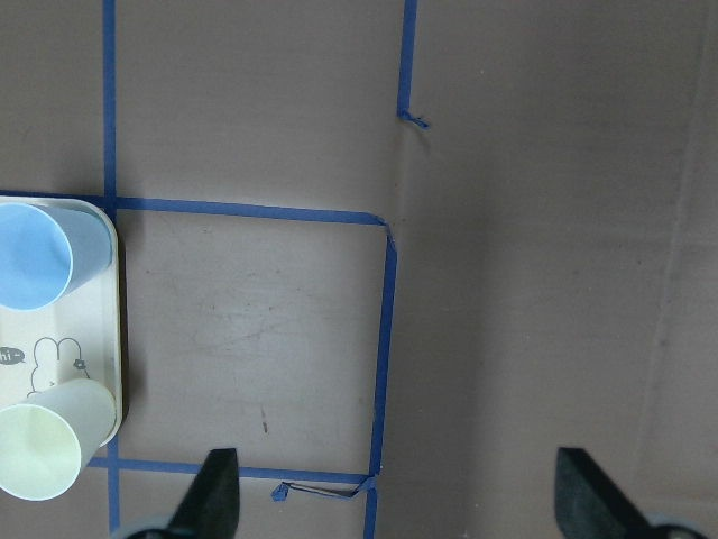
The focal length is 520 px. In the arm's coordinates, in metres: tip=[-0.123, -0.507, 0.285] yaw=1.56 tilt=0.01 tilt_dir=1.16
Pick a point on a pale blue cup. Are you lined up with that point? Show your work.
Pale blue cup: at (53, 247)
Where the gripper would land: (376, 298)
Error right in the image ≈ -0.276 m
Error up in the image ≈ 0.051 m
Image right, in the arm's axes = (cos(yaw), sin(yaw)) = (cos(1.56), sin(1.56)) = (0.011, 1.000)
Image up, in the arm's axes = (-sin(yaw), cos(yaw)) = (-1.000, 0.011)
Move = error right × image right + error up × image up = -0.276 × (0.011, 1.000) + 0.051 × (-1.000, 0.011) = (-0.054, -0.275) m
Goal = tip + move = (-0.123, -0.507) + (-0.054, -0.275) = (-0.177, -0.782) m
Length of the move = √((-0.054)² + (-0.275)²) = 0.280 m
Lined up (within 0.02 m)? 0.280 ≥ 0.02, so no
